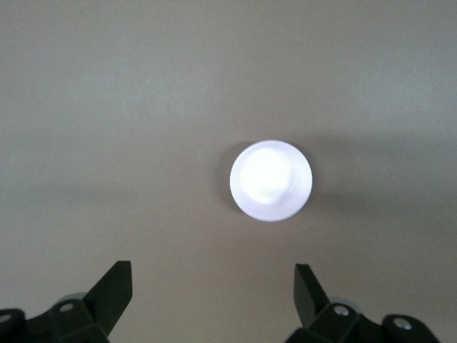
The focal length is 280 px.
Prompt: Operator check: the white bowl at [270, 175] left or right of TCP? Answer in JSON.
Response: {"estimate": "right"}

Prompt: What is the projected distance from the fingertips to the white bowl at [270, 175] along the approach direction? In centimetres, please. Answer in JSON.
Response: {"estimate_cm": 28.1}

